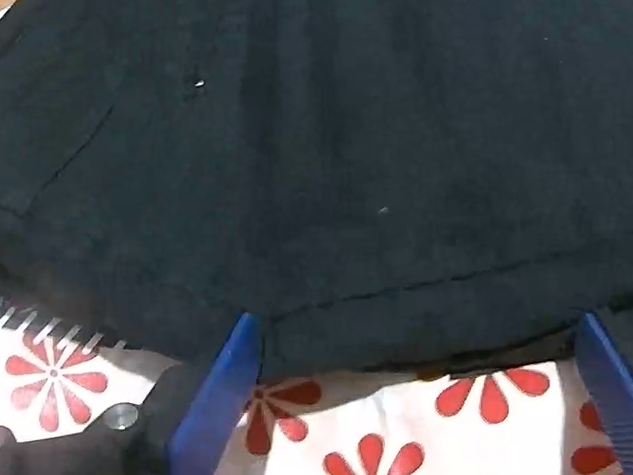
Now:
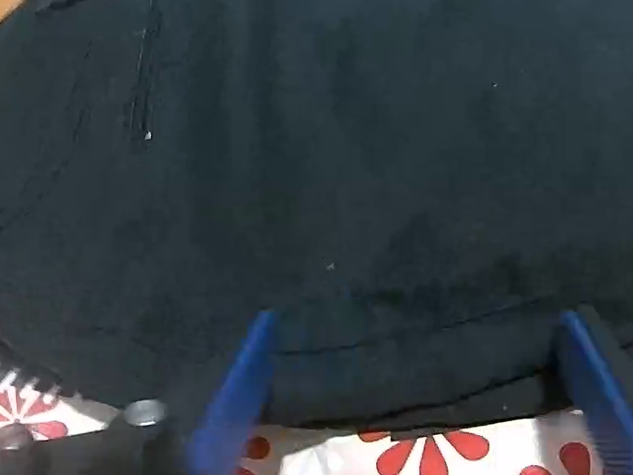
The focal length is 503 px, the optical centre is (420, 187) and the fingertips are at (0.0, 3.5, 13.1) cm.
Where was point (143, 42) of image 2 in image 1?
out of view
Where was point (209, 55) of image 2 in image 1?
[262, 7]
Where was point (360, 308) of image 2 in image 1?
[420, 250]
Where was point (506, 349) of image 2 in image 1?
[562, 293]
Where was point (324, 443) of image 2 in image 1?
[379, 385]
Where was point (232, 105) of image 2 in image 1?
[287, 53]
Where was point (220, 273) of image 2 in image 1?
[272, 219]
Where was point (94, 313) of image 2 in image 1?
[137, 262]
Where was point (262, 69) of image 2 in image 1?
[317, 18]
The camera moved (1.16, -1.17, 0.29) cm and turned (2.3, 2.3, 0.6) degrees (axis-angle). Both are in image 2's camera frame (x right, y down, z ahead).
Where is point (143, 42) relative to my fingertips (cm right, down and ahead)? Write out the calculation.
Match in image 1: out of view, so can't triangulate
Depth ≈ 17.5 cm
Right of the camera ≈ -11.2 cm
Down from the camera ≈ -5.9 cm
From the fingertips = (right, down, depth) − fingertips = (-11.2, -5.9, 17.5) − (0.0, 3.5, 13.1) = (-11.2, -9.4, 4.4) cm
If I closed now, would that point be between the fingertips? no
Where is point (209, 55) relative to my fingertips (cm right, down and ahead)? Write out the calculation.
Match in image 1: (262, 7)
Lens distortion: too large to triangulate
Depth ≈ 17.5 cm
Right of the camera ≈ -8.0 cm
Down from the camera ≈ -5.0 cm
From the fingertips = (right, down, depth) − fingertips = (-8.0, -5.0, 17.5) − (0.0, 3.5, 13.1) = (-8.0, -8.5, 4.4) cm
If I closed now, would that point be between the fingertips? no
